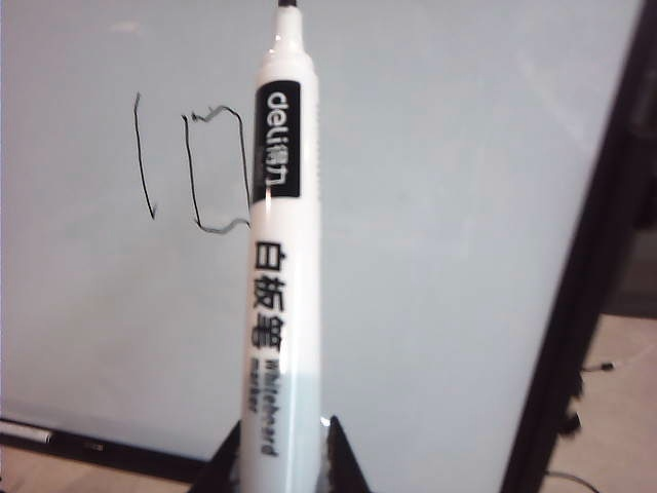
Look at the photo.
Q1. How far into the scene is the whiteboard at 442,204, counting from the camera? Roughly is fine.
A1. Maybe 16 inches.

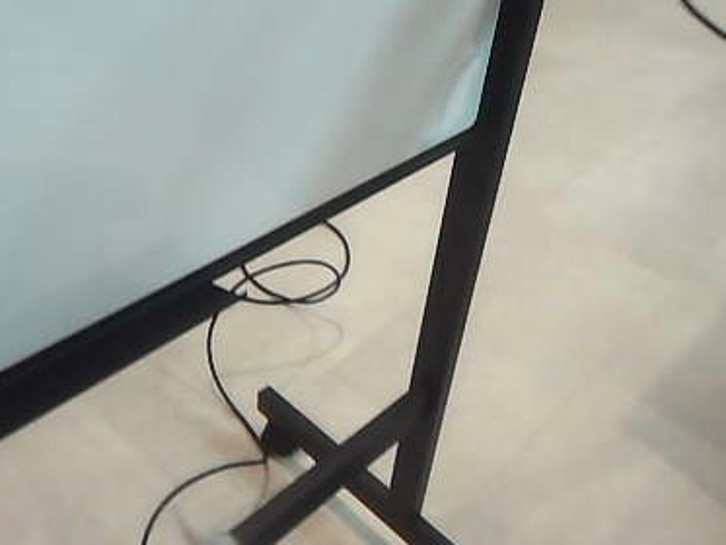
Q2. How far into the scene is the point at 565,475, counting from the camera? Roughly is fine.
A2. Maybe 51 inches.

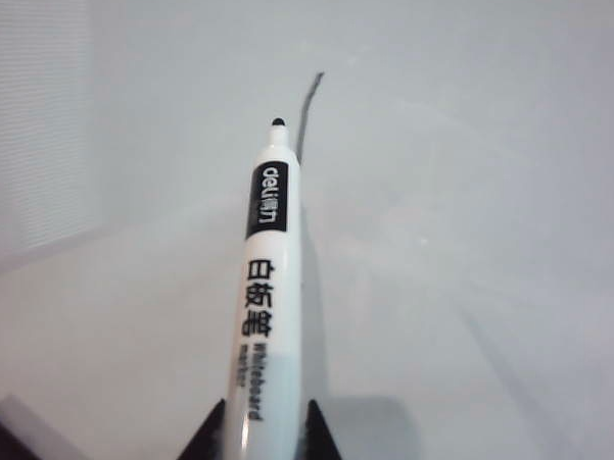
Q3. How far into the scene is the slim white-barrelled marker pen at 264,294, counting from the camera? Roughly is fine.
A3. Maybe 4 inches.

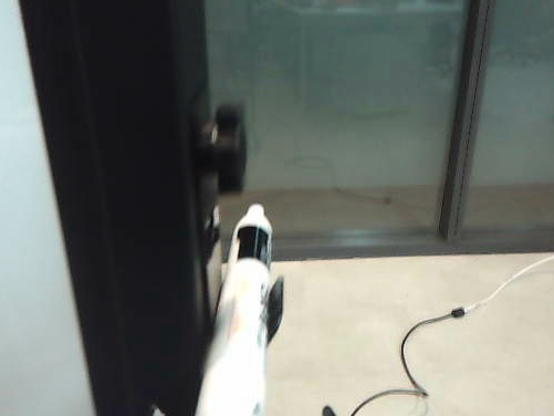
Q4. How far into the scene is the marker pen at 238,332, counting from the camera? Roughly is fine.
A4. Maybe 5 inches.

